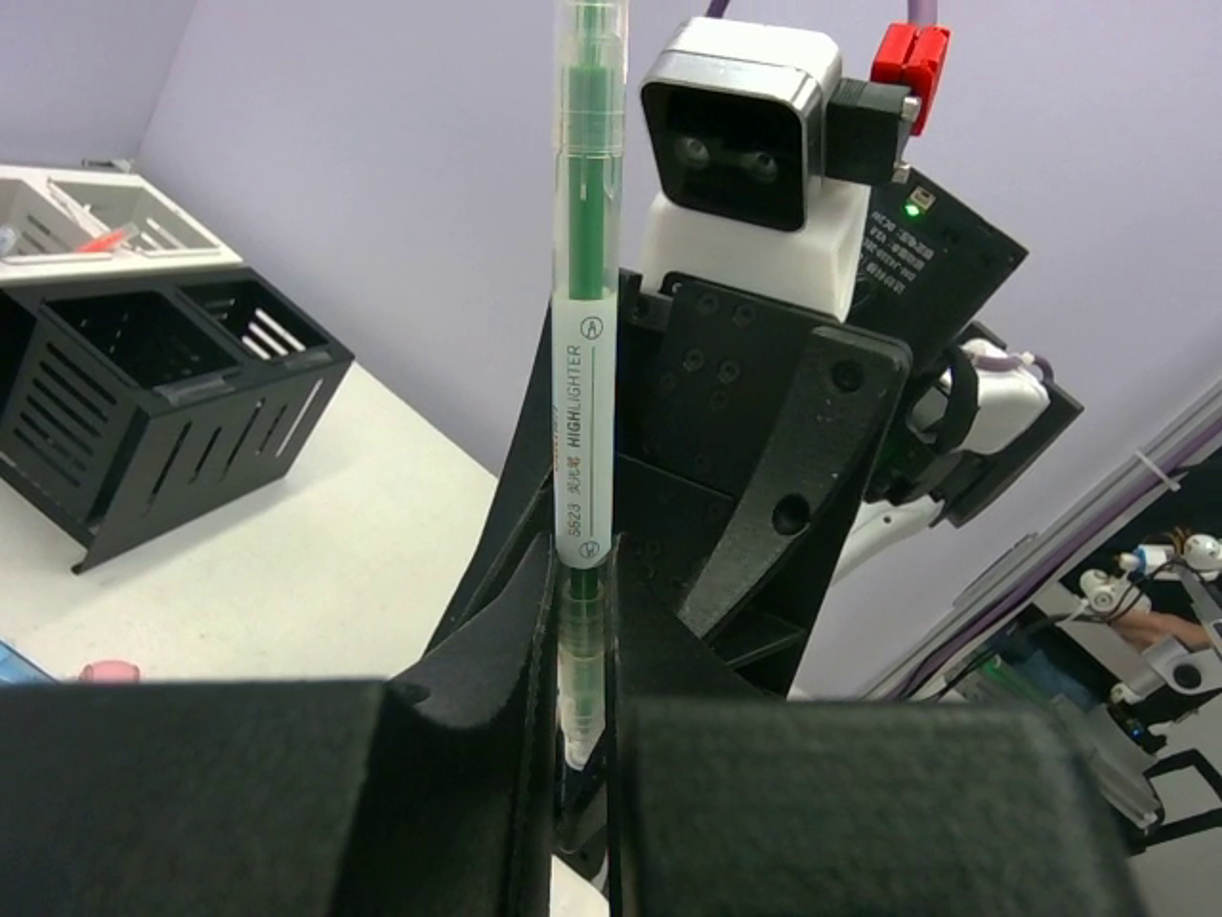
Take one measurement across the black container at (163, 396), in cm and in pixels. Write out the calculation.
True size ≈ 16.4 cm
Edges: (166, 273), (184, 523)
Size in pixels = √((184 - 166)² + (523 - 273)²) = 251 px
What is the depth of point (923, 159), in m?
0.661
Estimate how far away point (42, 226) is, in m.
0.468
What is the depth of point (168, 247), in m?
0.556
